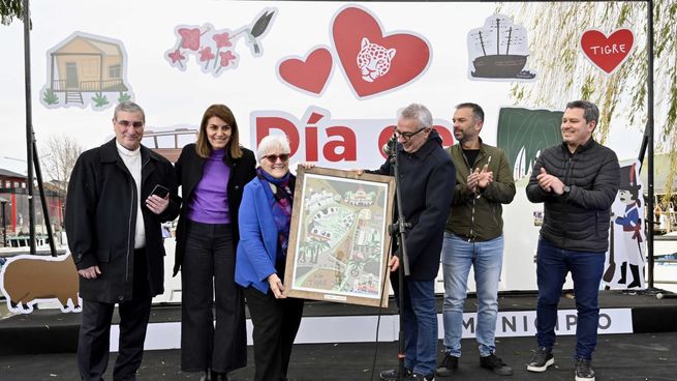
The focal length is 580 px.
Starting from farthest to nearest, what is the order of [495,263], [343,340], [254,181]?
1. [343,340]
2. [495,263]
3. [254,181]

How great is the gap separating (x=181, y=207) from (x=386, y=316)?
1.76 m

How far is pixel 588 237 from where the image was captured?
10.5 feet

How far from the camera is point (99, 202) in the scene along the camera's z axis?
2908 millimetres

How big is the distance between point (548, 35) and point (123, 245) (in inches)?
137

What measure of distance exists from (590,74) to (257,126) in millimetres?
2649

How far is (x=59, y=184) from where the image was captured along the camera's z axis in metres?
4.39

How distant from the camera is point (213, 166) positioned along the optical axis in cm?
311

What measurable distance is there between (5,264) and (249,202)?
2.41 metres

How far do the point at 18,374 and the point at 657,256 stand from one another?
5805mm

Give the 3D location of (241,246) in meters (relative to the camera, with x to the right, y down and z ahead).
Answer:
(-0.46, 0.27, 2.78)

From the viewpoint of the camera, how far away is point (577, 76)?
4.60 meters

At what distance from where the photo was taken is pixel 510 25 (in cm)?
446

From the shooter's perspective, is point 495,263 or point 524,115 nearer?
point 495,263

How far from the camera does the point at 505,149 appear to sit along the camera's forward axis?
4.48 meters

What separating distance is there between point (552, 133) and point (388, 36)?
4.86 feet

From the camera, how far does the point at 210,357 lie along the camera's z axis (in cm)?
320

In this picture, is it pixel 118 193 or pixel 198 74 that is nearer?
pixel 118 193

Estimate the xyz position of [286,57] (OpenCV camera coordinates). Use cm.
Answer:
(-38, -99, 433)

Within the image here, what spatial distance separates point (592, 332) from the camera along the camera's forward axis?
326cm

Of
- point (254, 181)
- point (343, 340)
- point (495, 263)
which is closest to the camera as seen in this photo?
point (254, 181)

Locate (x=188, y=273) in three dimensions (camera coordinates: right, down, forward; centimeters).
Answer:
(-81, 45, 314)

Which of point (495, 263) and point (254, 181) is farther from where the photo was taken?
point (495, 263)
